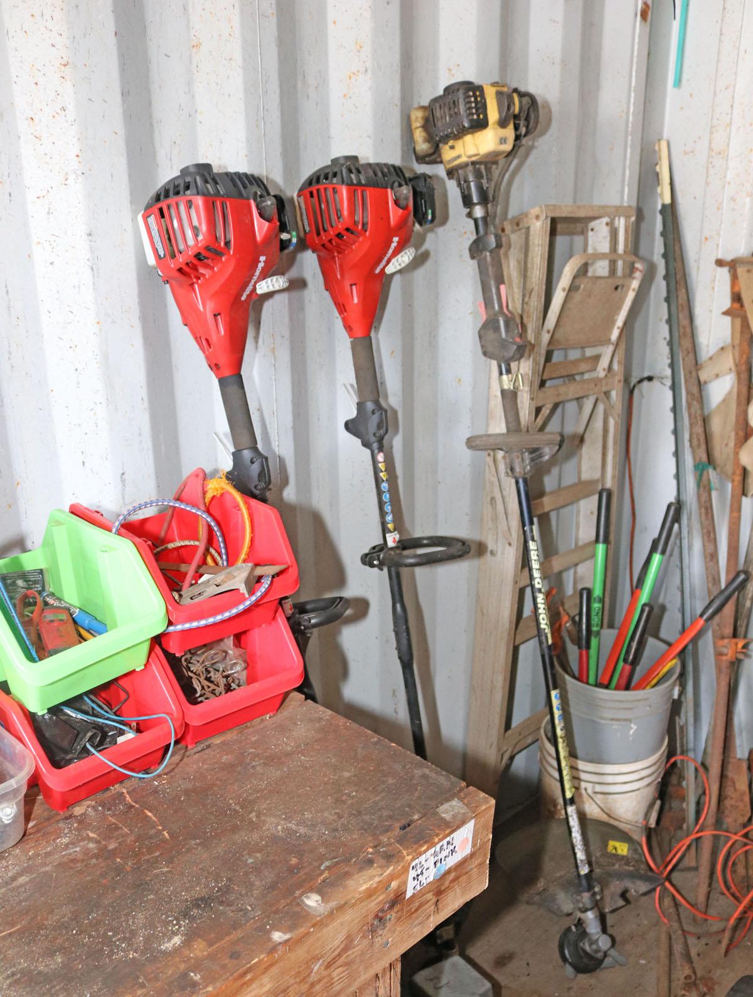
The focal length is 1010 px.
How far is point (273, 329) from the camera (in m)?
1.672
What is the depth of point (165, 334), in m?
1.548
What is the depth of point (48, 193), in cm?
139.5
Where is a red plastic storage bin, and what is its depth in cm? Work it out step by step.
Pixel: (233, 538)
Edges: (72, 506), (291, 593)
Apparent size = sqrt((291 - 72)**2 + (593 - 506)**2) = 236 px
Actual size ~ 33.0 cm
Distance = focal length * actual size / apparent size = 1010 * 33.0 / 236 = 141.2 cm
